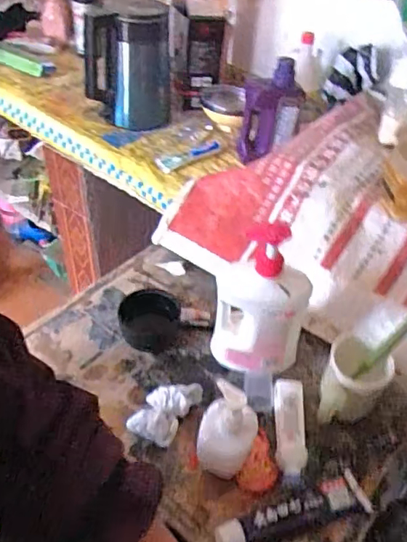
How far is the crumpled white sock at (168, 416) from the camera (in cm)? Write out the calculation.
Opposite edges: (195, 383), (151, 444)
Physical size ≈ 10.0 cm
Size in the image = √((195 - 151)² + (444 - 383)²) = 75 px
Focal length ≈ 520 px
Distance from the camera = focal length · physical size / size in the image = 520 · 10.0 / 75 = 69.3 cm
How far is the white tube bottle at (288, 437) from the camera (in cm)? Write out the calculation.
Opposite edges: (288, 379), (292, 483)
Physical size ≈ 13.7 cm
Size in the image = √((292 - 288)² + (483 - 379)²) = 104 px
Distance from the camera = focal length · physical size / size in the image = 520 · 13.7 / 104 = 68.5 cm
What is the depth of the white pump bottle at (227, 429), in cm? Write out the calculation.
Opposite edges: (242, 391), (210, 474)
Physical size ≈ 10.5 cm
Size in the image = √((242 - 210)² + (474 - 391)²) = 89 px
Distance from the camera = focal length · physical size / size in the image = 520 · 10.5 / 89 = 61.3 cm
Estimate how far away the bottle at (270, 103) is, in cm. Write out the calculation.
Opposite edges: (278, 59), (266, 155)
Physical size ≈ 19.4 cm
Size in the image = √((278 - 266)² + (155 - 59)²) = 97 px
Distance from the camera = focal length · physical size / size in the image = 520 · 19.4 / 97 = 104.0 cm
